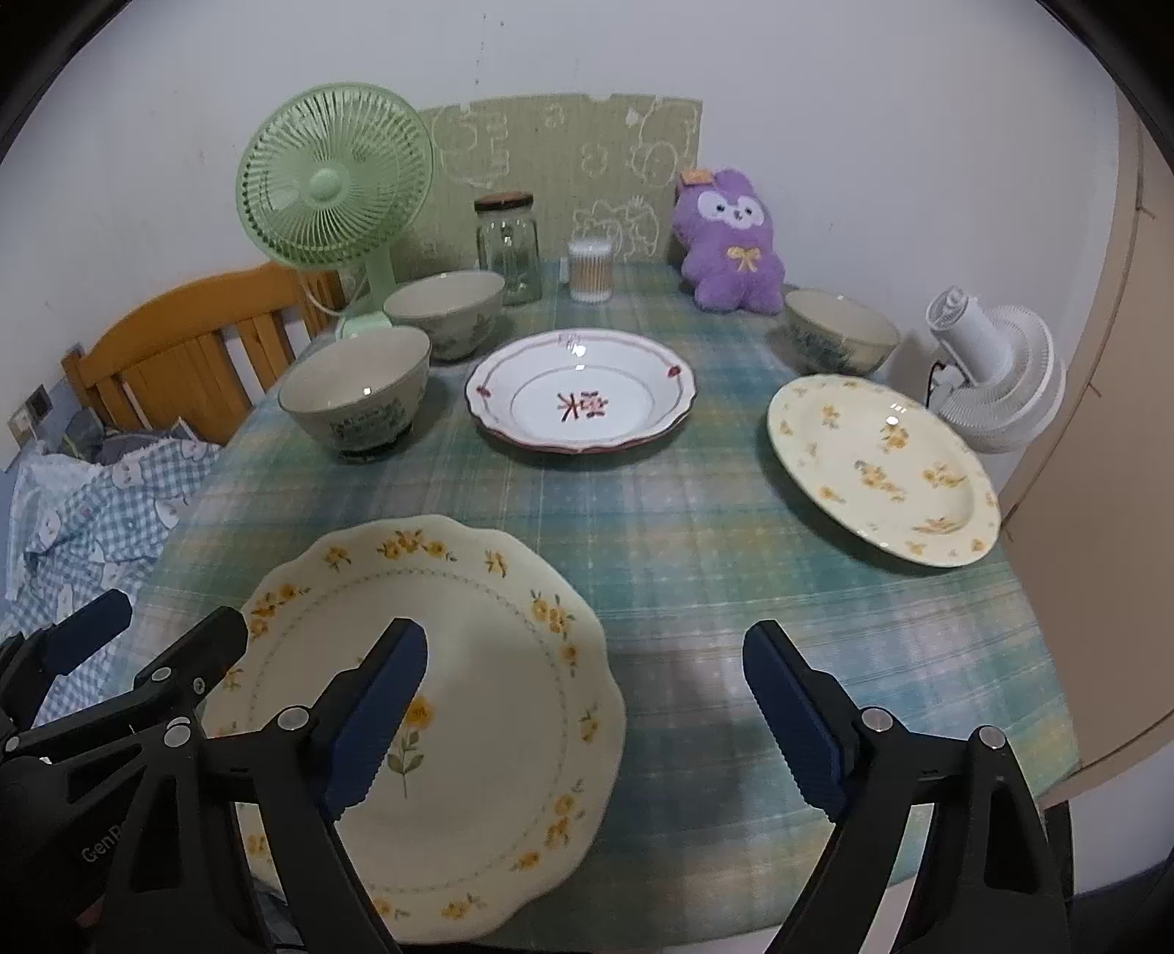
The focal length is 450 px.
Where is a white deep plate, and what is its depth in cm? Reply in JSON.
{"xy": [577, 389], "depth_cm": 37.2}
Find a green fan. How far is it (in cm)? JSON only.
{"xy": [336, 173], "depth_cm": 29.1}
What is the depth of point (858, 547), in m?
0.258
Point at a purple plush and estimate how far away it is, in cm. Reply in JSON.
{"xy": [731, 266], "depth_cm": 46.8}
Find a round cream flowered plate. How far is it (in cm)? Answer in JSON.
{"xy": [491, 789], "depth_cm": 16.4}
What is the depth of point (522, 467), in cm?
31.4
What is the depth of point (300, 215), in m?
0.310
